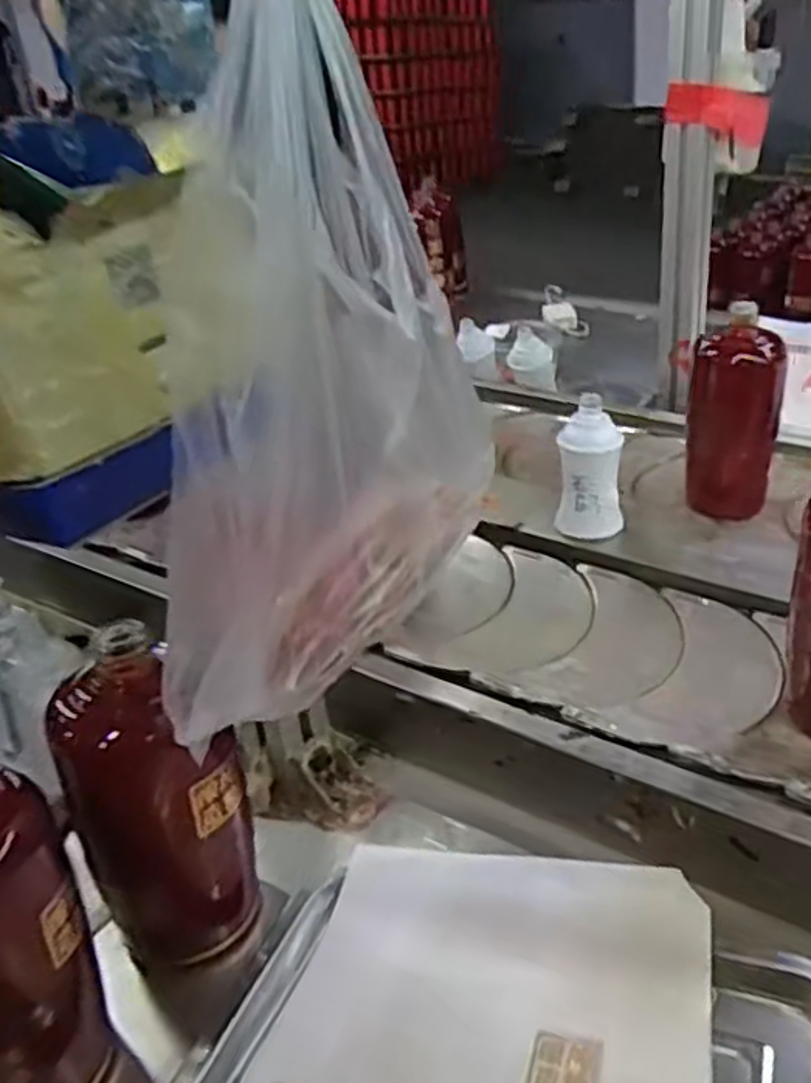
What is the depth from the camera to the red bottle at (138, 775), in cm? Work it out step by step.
Edge pixels: (113, 622), (208, 961)
Real size across the view ~ 17.6 cm
Apparent size = sqrt((208 - 113)**2 + (961 - 622)**2) = 352 px
Focal length ~ 920 px
Distance from the camera = focal length * real size / apparent size = 920 * 17.6 / 352 = 46.0 cm
